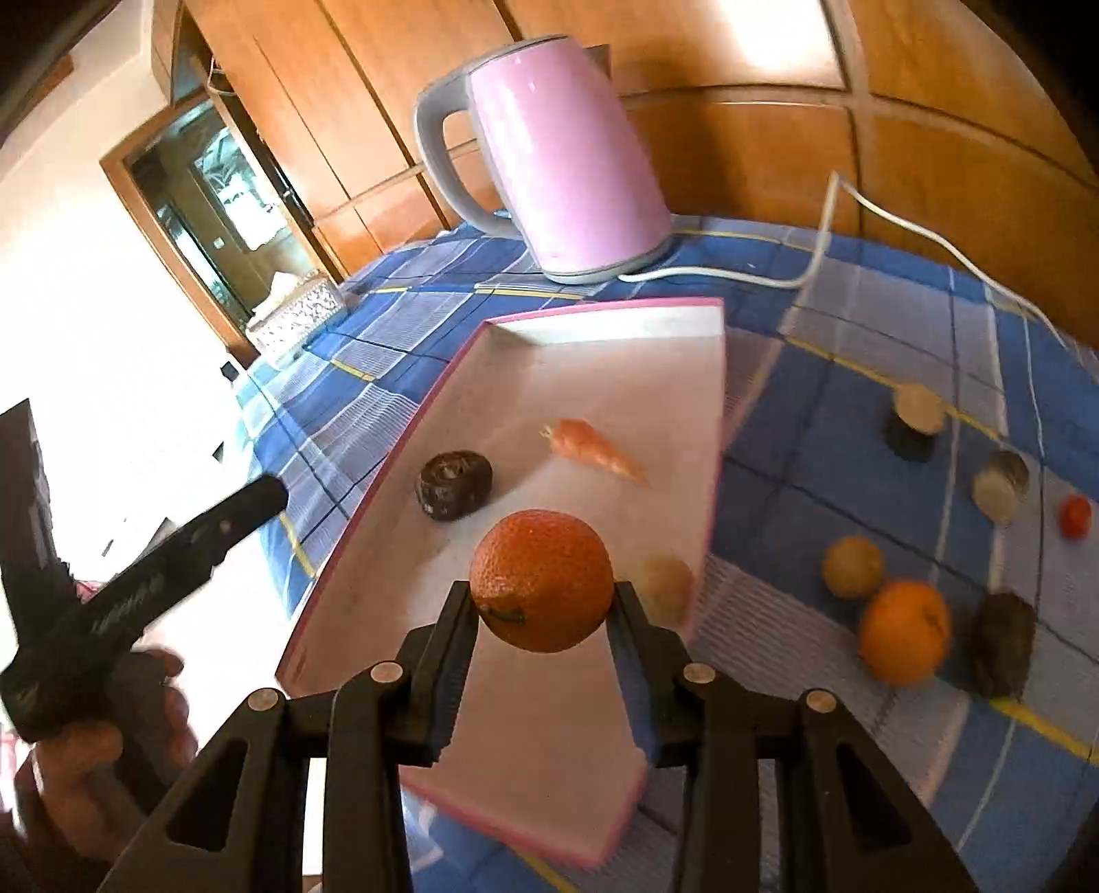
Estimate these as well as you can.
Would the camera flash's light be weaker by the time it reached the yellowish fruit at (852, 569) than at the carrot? No
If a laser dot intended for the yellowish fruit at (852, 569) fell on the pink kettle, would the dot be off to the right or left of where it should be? Left
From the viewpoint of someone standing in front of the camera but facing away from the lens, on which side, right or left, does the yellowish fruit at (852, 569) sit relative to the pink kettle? Right
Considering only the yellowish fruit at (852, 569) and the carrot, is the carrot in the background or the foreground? The background
